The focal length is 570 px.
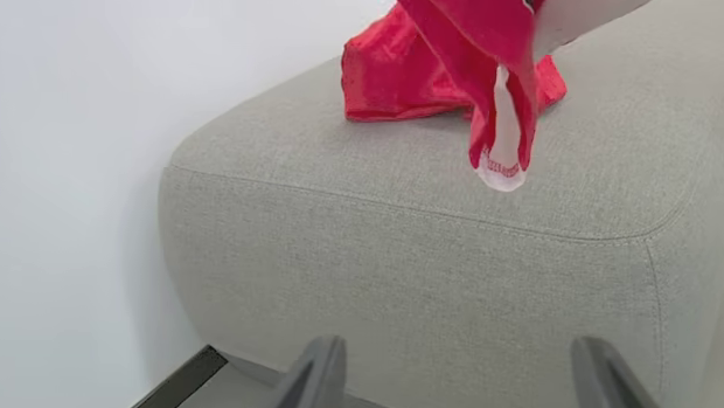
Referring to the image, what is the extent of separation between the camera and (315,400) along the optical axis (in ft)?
0.27

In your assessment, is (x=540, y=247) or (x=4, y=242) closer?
(x=540, y=247)

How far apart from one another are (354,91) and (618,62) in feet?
0.93

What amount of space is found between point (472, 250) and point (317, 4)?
555mm

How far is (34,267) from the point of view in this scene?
0.60 metres

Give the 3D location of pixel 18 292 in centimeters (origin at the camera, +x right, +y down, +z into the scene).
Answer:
(-32.2, 8.6, 59.4)

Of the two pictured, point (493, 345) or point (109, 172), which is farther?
point (109, 172)

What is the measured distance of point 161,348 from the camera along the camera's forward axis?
735mm

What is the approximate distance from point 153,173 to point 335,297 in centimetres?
29.9

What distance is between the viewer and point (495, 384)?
1.432 ft

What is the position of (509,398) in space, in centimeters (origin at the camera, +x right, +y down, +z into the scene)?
(11.6, 15.4, 43.3)

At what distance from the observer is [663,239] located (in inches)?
14.88

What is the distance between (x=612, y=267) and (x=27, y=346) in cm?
55.7

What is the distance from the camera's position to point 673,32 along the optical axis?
2.174ft

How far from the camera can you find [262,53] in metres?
0.80

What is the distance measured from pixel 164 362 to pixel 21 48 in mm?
376

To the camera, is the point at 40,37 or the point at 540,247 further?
the point at 40,37

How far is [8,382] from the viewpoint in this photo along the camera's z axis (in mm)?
597

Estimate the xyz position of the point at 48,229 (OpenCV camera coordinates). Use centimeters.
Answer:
(-29.9, 2.7, 61.0)

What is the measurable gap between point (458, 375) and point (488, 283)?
95mm

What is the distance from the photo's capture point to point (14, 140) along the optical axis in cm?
57.6
